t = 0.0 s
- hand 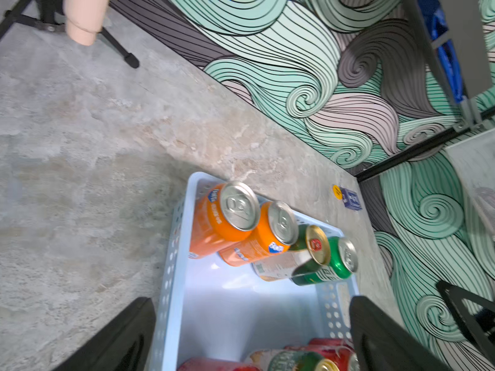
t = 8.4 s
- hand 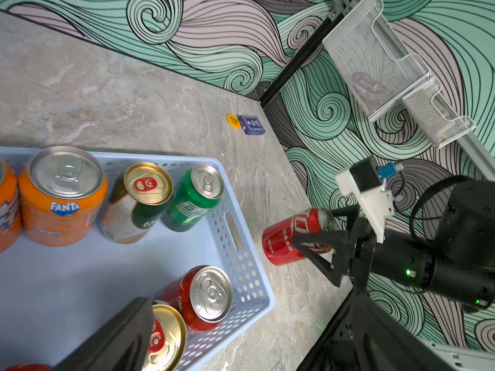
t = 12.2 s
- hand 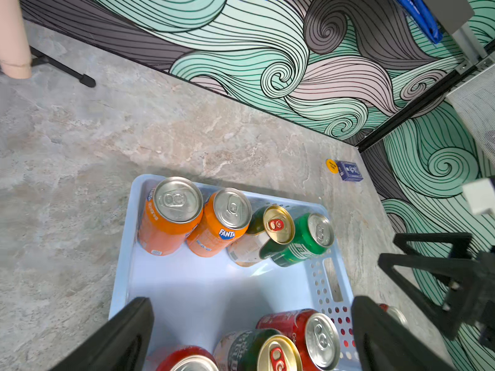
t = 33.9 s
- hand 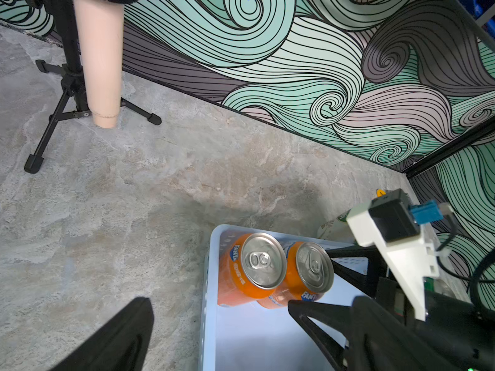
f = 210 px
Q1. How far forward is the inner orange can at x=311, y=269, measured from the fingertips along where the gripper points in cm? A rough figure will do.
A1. About 11 centimeters, forward only.

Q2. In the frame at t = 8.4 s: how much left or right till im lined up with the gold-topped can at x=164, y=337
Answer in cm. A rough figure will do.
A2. Probably 7 centimeters to the left.

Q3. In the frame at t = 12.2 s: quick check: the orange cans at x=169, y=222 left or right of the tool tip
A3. Hmm, left.

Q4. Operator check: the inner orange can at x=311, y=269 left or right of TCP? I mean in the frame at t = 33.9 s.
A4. Right, judging by the image.

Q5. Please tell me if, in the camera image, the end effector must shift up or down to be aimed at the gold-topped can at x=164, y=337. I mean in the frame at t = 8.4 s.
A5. Down from the camera's view.

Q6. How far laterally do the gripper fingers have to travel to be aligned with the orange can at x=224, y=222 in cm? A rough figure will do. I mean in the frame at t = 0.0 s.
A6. Maybe 3 centimeters to the left.

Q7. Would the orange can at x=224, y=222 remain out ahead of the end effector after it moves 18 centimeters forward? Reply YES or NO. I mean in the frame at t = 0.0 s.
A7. NO

